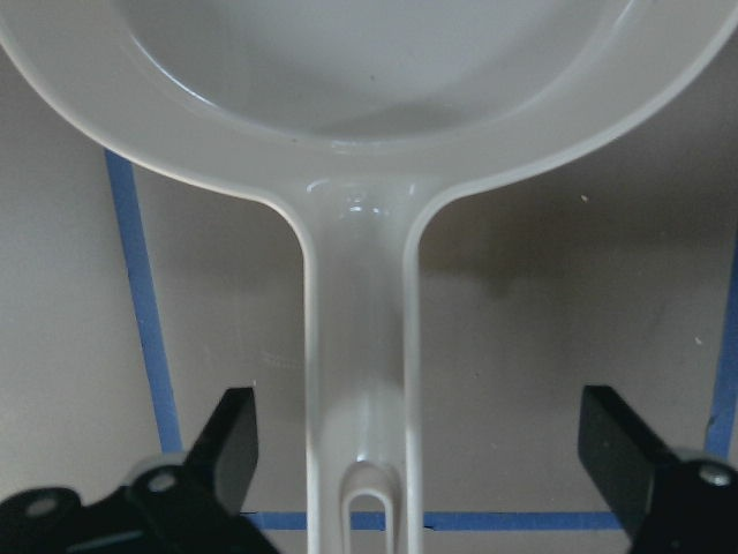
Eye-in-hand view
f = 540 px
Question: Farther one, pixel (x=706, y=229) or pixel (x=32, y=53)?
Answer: Pixel (x=706, y=229).

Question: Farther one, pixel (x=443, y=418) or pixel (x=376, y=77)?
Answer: Pixel (x=443, y=418).

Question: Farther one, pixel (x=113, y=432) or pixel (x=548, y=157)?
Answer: Pixel (x=113, y=432).

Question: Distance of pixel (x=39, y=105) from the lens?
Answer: 19.9 cm.

